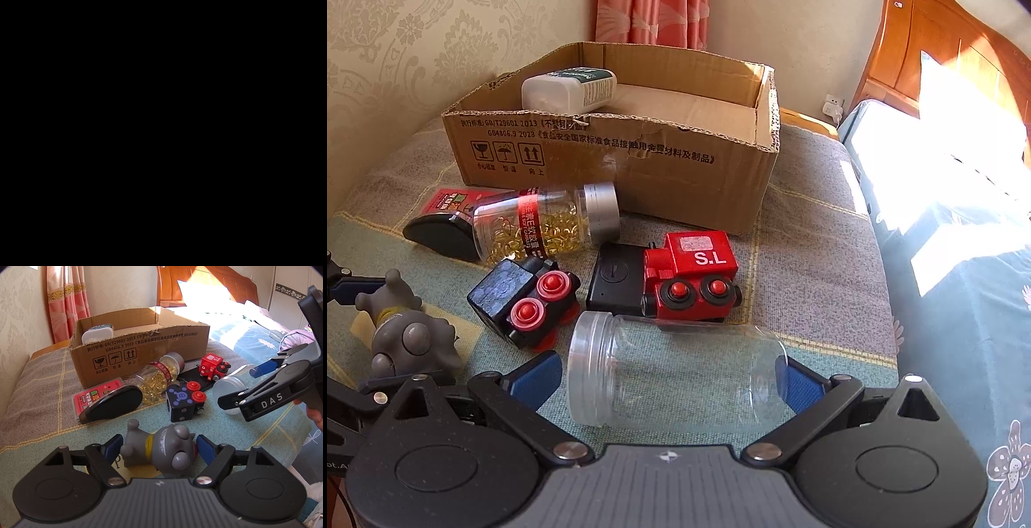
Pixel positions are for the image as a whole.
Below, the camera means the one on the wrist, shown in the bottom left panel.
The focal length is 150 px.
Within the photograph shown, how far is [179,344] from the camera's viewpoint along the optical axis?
0.825 feet

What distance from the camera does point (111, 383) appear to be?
22.4 cm

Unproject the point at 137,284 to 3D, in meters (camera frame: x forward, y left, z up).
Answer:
(1.109, 0.215, 1.132)

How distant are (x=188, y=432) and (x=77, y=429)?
0.143 meters

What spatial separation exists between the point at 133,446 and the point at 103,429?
7.4 centimetres

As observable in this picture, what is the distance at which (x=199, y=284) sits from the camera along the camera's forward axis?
1178 millimetres

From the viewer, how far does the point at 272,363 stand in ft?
0.588

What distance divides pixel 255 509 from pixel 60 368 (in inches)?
14.24

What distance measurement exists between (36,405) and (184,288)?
1.492m

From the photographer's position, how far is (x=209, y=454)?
0.109m

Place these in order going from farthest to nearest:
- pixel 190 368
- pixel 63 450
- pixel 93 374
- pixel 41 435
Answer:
pixel 190 368 > pixel 93 374 > pixel 41 435 > pixel 63 450

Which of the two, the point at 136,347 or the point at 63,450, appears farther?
the point at 136,347

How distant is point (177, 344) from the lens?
248 mm

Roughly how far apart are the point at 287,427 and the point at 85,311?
117.3cm

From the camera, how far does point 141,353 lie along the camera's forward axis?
229mm

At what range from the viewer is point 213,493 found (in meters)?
0.050

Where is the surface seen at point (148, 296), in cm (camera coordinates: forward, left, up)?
(124.5, 11.2, 106.9)

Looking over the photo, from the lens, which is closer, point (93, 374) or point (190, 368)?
point (93, 374)

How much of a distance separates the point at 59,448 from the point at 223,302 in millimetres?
1812

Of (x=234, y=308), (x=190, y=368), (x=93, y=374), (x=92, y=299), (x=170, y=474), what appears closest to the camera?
(x=170, y=474)

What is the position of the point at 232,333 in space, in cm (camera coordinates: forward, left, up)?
(81.3, -46.8, 44.1)

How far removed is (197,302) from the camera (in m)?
1.187
